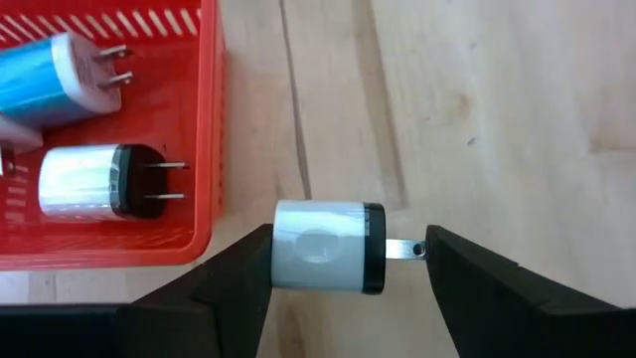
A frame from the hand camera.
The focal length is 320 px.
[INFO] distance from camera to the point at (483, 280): 7 cm
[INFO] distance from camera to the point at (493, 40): 16 cm
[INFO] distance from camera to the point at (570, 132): 15 cm
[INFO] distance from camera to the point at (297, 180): 15 cm
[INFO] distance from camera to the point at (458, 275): 8 cm
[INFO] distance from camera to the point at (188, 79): 16 cm
